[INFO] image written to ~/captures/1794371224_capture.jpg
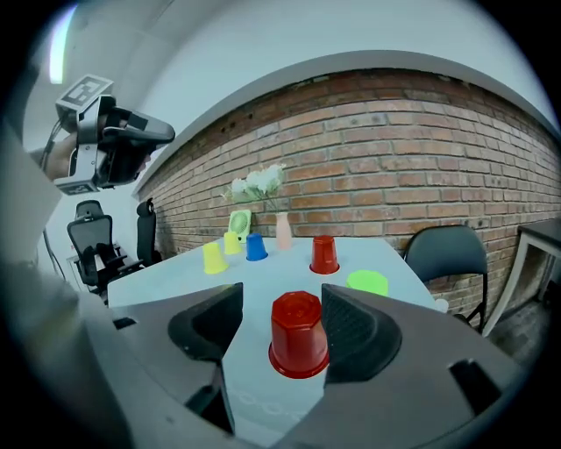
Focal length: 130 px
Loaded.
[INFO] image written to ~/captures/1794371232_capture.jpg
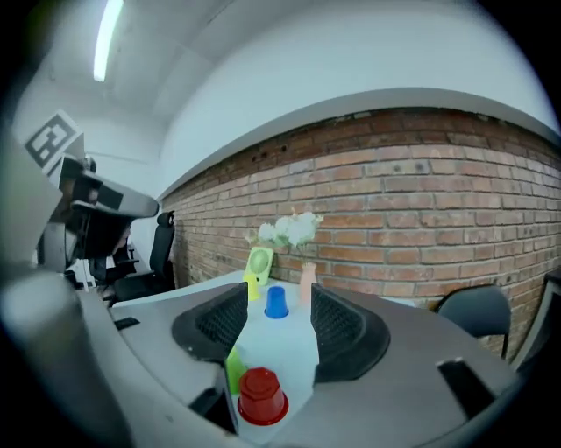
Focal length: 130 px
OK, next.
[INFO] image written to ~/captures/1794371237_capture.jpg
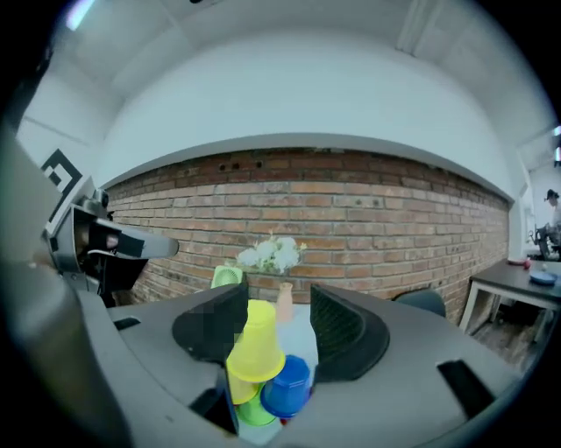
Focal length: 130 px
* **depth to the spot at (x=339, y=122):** 16.0 inches
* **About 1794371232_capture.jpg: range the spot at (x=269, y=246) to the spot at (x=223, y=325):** 21.9 inches
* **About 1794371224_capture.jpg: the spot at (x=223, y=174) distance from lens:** 26.7 inches
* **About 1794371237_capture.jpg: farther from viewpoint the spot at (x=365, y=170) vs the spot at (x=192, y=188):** the spot at (x=192, y=188)
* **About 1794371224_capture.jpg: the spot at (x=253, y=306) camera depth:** 8.3 inches
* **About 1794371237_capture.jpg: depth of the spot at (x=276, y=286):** 21.0 inches
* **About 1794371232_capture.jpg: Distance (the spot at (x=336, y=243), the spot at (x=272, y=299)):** 11.5 inches
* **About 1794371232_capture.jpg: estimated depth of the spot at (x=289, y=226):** 14.1 inches
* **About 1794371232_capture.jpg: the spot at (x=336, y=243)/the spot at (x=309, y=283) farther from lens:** the spot at (x=336, y=243)
